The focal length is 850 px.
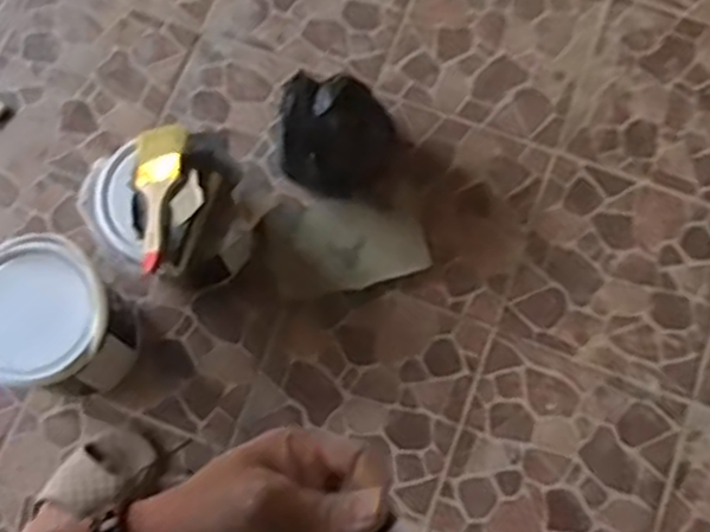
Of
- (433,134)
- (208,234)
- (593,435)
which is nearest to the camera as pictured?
(208,234)

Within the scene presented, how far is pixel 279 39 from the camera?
4.559 feet

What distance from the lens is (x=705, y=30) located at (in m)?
1.37

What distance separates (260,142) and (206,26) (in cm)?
22.1

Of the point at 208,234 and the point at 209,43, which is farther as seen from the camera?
the point at 209,43

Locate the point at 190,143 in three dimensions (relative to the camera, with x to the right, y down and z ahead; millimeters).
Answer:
(-208, -154, 1074)

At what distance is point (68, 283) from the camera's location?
1066mm

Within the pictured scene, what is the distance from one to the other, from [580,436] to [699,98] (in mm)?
573

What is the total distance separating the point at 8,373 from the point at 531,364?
2.330ft

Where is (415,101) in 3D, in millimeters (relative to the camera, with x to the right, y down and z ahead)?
(96, -262, 1347)

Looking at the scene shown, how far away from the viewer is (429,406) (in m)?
1.22

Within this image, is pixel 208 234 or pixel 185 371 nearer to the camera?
pixel 208 234

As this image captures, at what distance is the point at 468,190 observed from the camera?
130.7cm

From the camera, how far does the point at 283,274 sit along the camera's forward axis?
126.8 centimetres

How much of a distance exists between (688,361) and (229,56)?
2.816 ft

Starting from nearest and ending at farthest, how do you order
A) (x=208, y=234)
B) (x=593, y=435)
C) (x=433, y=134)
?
(x=208, y=234)
(x=593, y=435)
(x=433, y=134)

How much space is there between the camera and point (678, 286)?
1261mm

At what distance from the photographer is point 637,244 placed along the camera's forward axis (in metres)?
1.28

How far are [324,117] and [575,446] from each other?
582mm

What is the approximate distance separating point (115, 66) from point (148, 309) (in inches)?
16.57

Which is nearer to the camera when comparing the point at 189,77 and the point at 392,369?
the point at 392,369

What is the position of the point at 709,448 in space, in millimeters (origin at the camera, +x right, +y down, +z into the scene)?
(503, 259, 1193)

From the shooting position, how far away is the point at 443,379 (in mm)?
1230
